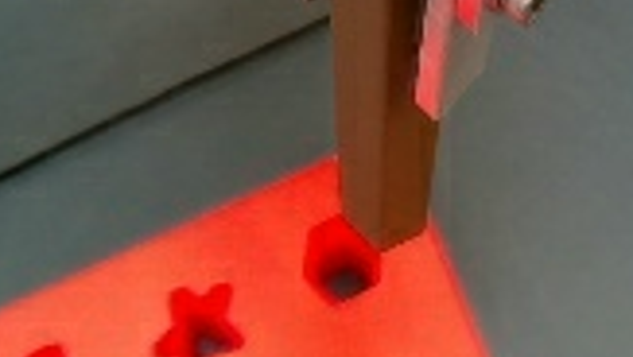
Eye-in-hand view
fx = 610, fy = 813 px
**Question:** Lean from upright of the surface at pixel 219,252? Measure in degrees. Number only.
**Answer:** 89

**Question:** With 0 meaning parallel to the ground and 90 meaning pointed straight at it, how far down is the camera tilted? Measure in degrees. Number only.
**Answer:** 60

